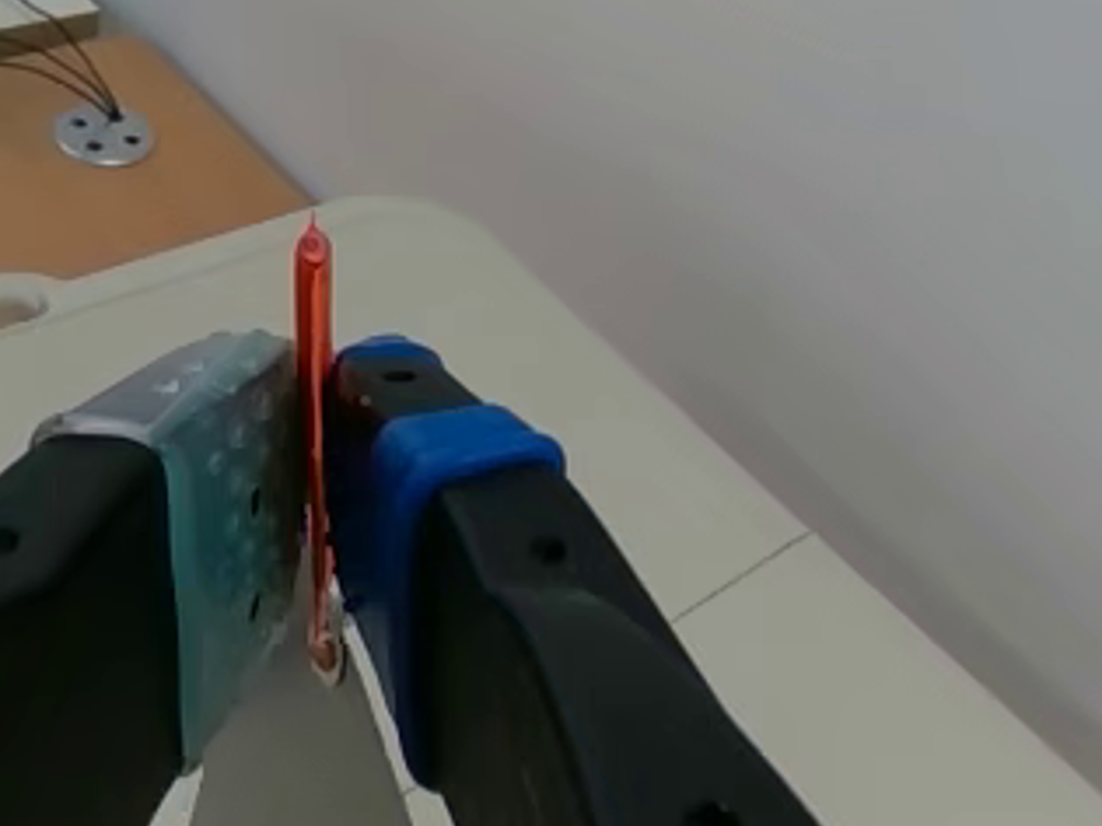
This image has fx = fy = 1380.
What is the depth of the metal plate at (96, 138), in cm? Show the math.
Real size ≈ 7.5 cm
Edge pixels: (54, 130), (154, 145)
Size in pixels = √((154 − 54)² + (145 − 130)²) = 101 px
Distance from the camera = focal length × real size / size in pixels = 1380 × 7.5 / 101 = 102.5 cm
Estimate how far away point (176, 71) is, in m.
1.124
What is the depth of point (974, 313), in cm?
67.2
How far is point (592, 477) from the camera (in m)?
0.597
